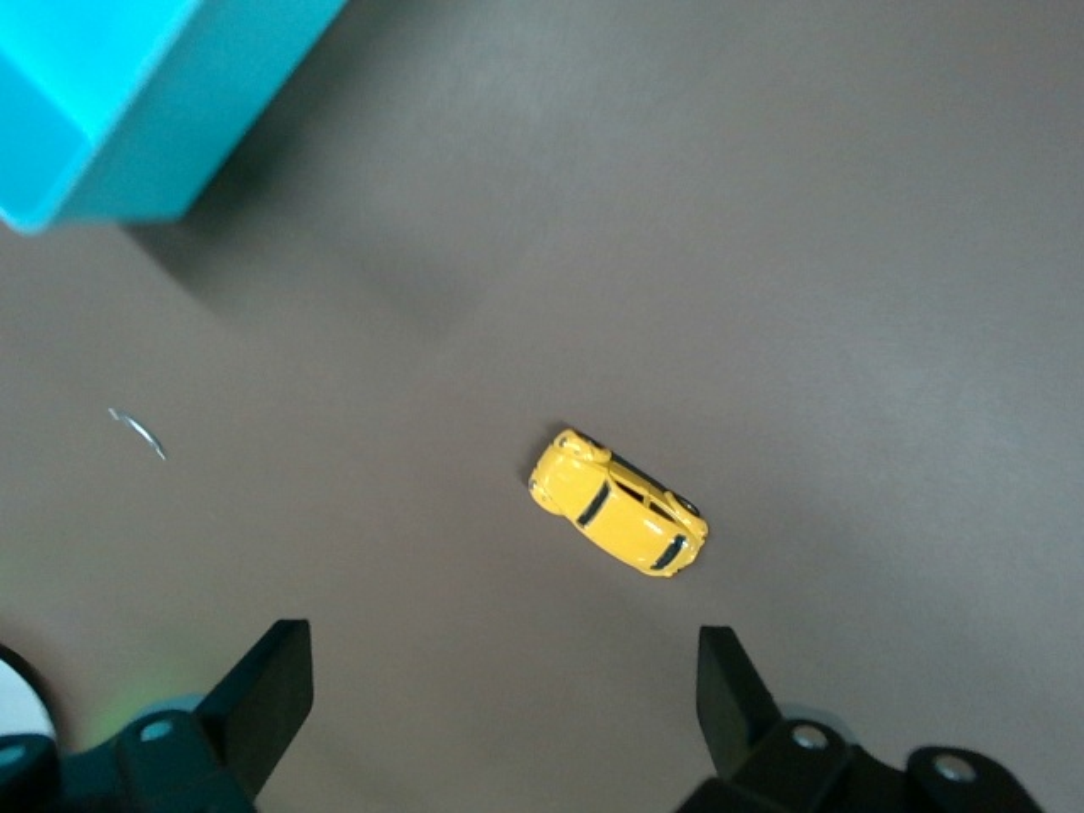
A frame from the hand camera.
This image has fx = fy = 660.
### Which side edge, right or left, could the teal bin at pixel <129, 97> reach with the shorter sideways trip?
left

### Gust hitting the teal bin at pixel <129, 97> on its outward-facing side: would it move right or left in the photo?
right

